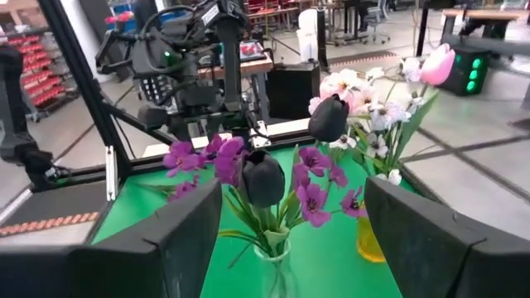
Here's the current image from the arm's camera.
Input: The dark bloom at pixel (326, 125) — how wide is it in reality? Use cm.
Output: 4.3 centimetres
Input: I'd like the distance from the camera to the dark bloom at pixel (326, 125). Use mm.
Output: 250 millimetres
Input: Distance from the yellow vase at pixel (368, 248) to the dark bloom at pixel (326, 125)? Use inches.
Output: 11.9 inches
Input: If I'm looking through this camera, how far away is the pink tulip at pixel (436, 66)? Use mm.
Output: 325 millimetres
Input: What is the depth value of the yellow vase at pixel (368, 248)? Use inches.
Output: 17.7 inches
